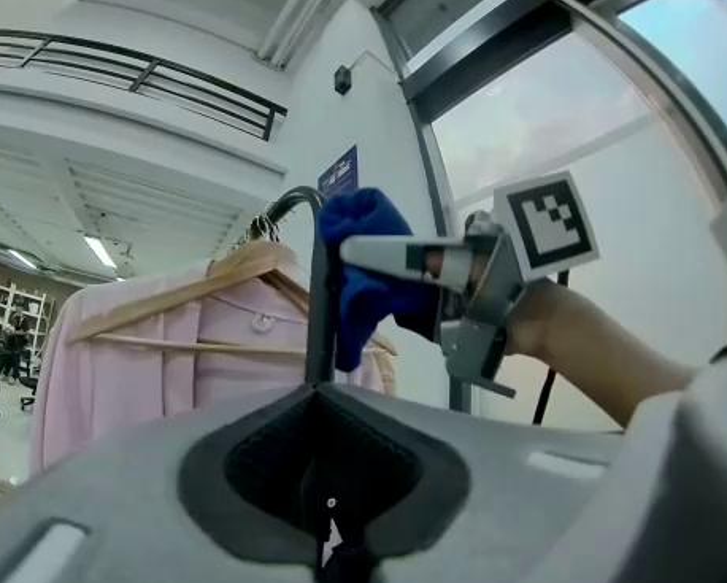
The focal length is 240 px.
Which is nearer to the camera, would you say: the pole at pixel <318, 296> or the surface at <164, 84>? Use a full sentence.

Comparing the pole at pixel <318, 296> with the surface at <164, 84>, the nearer to the camera is the pole at pixel <318, 296>.

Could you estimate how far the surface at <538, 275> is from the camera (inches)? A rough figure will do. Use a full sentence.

The surface at <538, 275> appears at a camera distance of 5 inches.

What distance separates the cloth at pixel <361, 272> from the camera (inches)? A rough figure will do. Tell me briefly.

The depth of the cloth at pixel <361, 272> is 8 inches.

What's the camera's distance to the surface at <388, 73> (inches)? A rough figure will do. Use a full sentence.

Measured from the camera, the surface at <388, 73> is 42 inches away.

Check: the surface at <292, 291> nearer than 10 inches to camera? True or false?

False.

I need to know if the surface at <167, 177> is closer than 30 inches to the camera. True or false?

False.

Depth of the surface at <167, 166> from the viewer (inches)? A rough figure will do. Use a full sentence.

Relative to the camera, the surface at <167, 166> sits at a depth of 42 inches.

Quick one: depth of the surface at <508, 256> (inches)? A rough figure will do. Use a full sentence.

Looking through the camera, the surface at <508, 256> is about 6 inches away.

